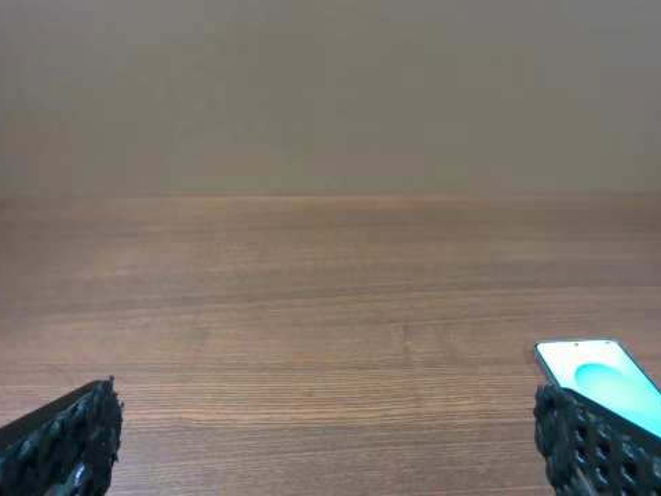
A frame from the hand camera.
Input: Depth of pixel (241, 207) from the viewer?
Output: It's roughly 60.1 cm from the lens.
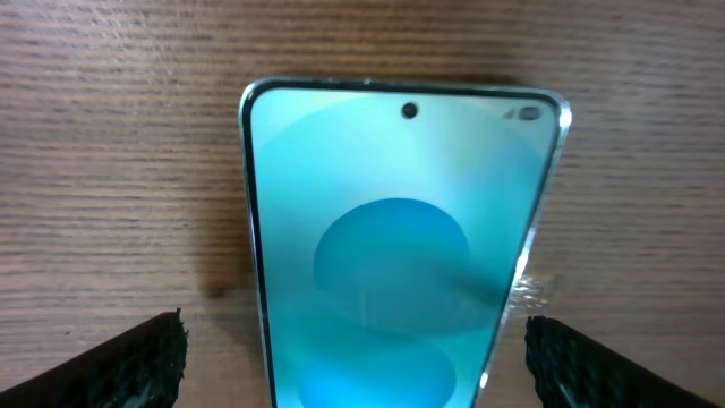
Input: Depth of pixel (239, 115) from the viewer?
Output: It's roughly 8.4 cm from the lens.
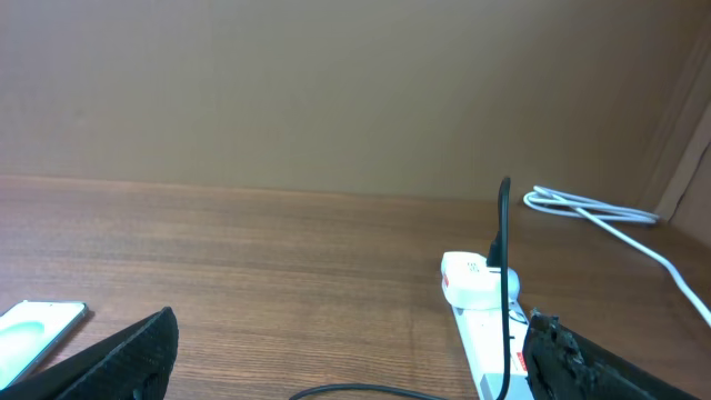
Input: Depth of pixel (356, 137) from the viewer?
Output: It's roughly 61.2 cm from the lens.
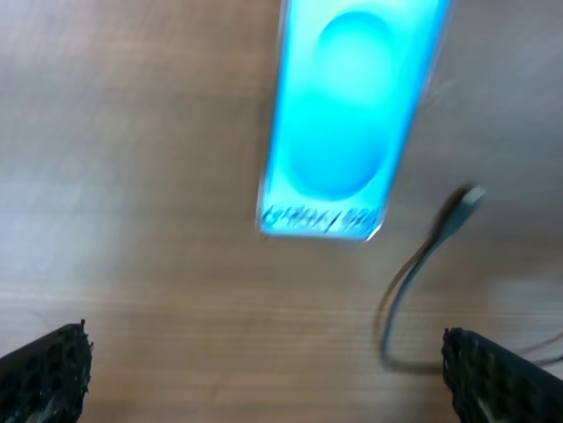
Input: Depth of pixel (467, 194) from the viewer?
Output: It's roughly 23.4 cm from the lens.
